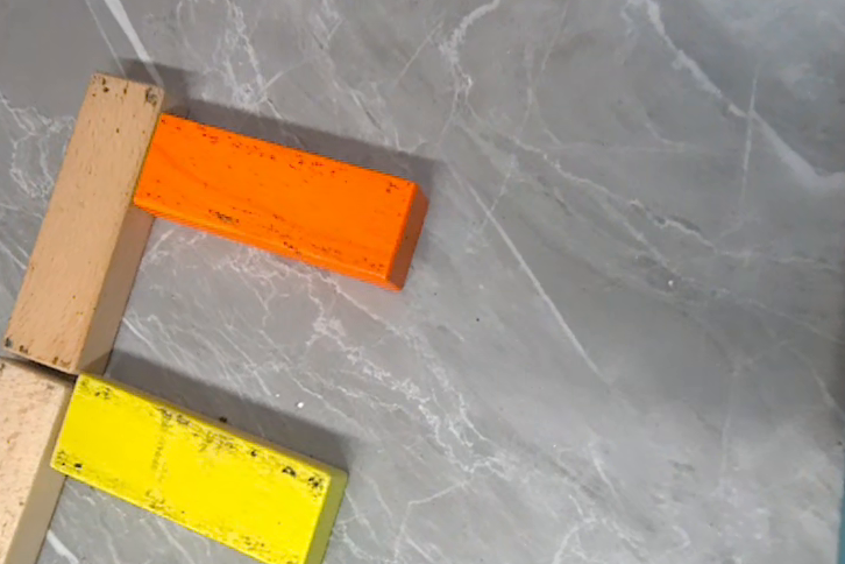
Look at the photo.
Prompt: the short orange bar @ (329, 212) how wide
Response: Approx. 2.9cm

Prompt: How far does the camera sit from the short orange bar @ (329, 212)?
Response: Approx. 23.3cm

